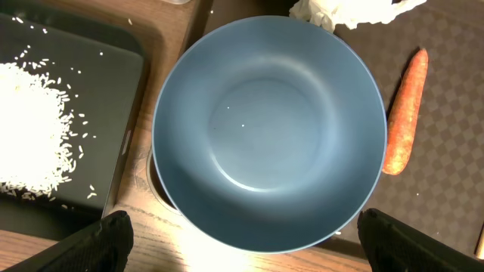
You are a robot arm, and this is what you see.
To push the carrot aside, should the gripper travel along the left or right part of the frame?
right
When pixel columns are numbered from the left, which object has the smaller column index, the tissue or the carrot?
the tissue
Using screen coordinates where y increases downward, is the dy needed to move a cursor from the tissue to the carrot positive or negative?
positive
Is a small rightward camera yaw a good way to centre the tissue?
yes
